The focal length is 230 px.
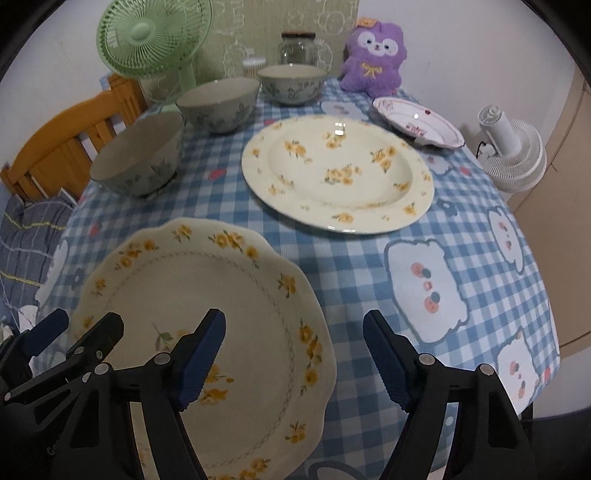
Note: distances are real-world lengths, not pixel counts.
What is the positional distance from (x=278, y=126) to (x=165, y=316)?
0.791ft

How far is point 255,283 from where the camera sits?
0.160 metres

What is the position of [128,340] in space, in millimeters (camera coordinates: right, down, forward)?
(-135, 71, 141)

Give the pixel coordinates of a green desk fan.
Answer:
(147,40)

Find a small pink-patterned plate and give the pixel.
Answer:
[417,119]

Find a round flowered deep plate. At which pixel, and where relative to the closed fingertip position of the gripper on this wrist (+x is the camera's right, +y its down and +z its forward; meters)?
[332,170], offset (0.043, -0.131, 0.115)

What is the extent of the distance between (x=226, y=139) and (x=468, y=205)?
349mm

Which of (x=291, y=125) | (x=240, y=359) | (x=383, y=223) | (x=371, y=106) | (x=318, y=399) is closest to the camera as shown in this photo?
(x=318, y=399)

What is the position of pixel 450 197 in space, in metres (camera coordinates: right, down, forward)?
(0.203, -0.072, 0.237)

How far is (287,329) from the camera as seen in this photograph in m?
0.143

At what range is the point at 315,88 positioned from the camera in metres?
0.305

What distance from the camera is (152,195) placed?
229 millimetres

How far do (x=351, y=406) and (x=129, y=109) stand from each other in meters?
0.732

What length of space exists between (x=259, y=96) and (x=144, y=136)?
0.269 metres

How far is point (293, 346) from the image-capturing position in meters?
0.136

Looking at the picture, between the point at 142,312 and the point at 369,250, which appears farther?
the point at 369,250

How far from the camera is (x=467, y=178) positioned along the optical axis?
0.266 metres

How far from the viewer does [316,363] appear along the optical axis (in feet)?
0.400

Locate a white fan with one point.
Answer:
(513, 155)

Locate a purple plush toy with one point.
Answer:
(373, 55)

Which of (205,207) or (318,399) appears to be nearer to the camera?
(318,399)

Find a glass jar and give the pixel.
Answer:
[297, 47]

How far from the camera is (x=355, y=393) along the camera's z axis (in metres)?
0.136
